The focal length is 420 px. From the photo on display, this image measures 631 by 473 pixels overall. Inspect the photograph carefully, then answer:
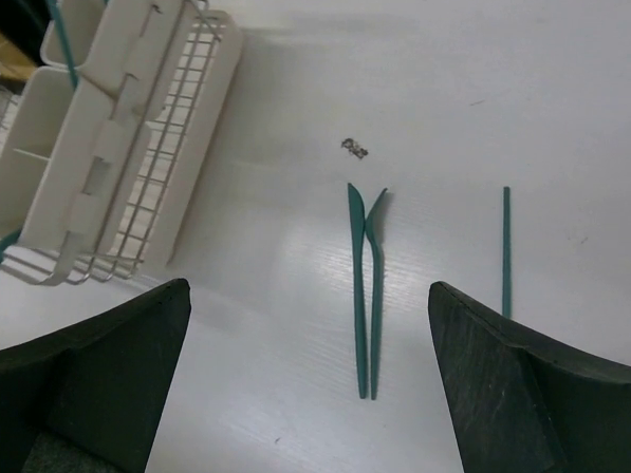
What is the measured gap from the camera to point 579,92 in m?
0.33

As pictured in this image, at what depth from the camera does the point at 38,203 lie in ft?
0.92

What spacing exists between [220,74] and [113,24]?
0.464 ft

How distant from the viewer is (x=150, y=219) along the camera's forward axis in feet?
1.34

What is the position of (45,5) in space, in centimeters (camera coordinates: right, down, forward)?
(-27.0, -23.1, 41.6)

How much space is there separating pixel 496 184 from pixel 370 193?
10.7 cm

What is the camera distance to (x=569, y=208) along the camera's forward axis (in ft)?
1.03

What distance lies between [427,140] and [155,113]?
24.3cm

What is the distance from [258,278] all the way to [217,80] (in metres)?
0.21

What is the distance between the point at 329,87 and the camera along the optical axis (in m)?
0.42

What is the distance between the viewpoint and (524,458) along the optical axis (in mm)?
77

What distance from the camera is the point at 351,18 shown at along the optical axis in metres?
0.42

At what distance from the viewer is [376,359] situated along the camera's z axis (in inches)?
13.65

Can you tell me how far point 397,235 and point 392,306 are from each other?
61 millimetres

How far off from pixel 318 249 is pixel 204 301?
134mm

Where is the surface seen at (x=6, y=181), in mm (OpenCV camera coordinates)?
(-222, -40, 300)

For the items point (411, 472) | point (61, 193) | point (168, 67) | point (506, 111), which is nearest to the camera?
point (61, 193)

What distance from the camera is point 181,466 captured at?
400 millimetres

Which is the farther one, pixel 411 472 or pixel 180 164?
pixel 180 164

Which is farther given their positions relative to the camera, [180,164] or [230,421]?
[180,164]

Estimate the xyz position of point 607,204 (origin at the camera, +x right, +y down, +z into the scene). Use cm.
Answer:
(21.9, -2.4, 30.4)

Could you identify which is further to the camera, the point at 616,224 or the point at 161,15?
the point at 161,15

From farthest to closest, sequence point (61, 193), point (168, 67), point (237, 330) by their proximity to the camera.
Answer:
1. point (237, 330)
2. point (168, 67)
3. point (61, 193)
